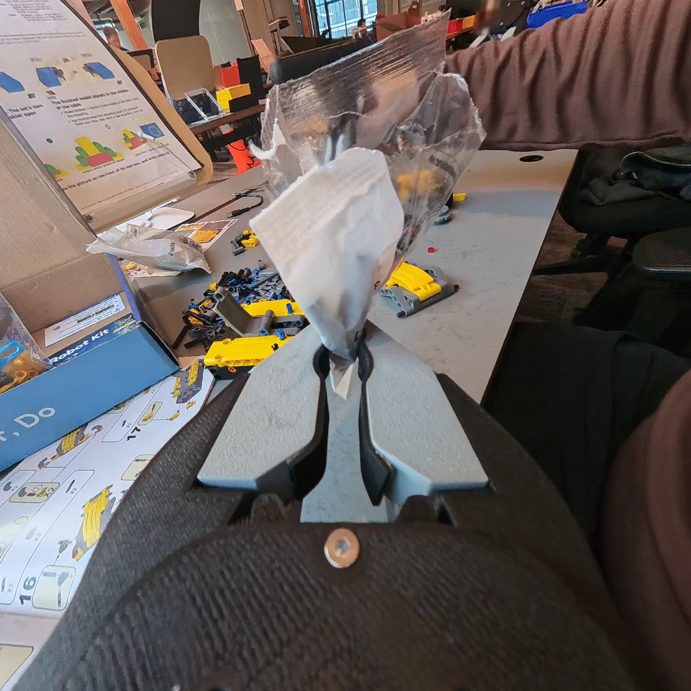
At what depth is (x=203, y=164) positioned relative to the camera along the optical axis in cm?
55.2

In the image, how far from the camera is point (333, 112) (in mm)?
77

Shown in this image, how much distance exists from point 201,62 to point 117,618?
2407 millimetres

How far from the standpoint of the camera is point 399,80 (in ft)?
0.263

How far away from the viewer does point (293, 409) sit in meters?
0.081

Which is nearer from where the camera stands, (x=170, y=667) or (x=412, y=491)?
(x=170, y=667)

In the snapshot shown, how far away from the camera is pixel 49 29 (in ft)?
1.425

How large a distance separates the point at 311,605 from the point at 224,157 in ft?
17.508

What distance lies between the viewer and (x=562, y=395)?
282 mm

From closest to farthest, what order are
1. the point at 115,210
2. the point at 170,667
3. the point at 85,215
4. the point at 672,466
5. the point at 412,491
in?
the point at 170,667
the point at 412,491
the point at 672,466
the point at 85,215
the point at 115,210

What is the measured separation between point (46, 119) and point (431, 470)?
26.12 inches

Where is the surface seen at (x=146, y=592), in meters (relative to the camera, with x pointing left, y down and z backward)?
(0.031, 0.038, -0.045)

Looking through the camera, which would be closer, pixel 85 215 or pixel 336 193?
pixel 336 193

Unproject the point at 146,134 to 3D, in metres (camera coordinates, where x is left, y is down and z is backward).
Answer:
(0.341, -0.362, -0.497)

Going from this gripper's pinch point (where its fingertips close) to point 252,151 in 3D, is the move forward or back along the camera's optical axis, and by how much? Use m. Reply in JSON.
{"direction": "back", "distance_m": 0.070}

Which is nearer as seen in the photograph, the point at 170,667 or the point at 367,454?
the point at 170,667

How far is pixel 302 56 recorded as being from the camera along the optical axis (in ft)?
1.076

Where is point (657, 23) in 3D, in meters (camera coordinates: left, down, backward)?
(-0.256, -0.264, -0.238)

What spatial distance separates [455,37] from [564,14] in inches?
108.24

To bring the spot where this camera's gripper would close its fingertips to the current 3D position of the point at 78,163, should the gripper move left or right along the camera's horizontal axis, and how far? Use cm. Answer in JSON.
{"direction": "left", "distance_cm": 39.5}

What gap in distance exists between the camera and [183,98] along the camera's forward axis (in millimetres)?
1648

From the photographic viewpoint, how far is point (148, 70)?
12.897 feet

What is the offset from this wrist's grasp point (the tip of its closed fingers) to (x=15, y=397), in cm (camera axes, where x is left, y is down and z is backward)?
(22.5, 5.0, -4.6)

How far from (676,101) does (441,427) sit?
1.291 feet

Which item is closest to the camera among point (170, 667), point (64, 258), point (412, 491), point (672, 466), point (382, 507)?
point (170, 667)

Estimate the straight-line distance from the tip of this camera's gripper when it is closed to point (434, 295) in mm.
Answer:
148

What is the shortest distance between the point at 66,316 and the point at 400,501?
475mm
